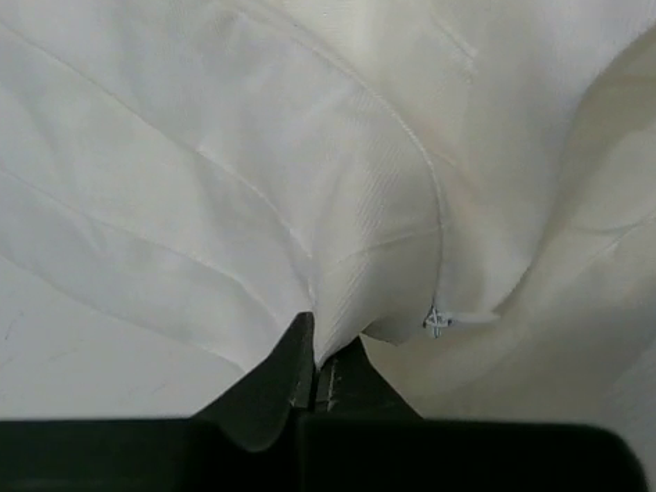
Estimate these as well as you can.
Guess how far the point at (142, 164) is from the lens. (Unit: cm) 22.6 cm
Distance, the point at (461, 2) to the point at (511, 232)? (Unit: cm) 8.0 cm
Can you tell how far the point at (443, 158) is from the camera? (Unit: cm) 18.7 cm
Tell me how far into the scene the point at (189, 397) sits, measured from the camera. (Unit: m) 0.222 m
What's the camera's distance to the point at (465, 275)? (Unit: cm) 18.7 cm
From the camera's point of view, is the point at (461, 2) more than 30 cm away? No
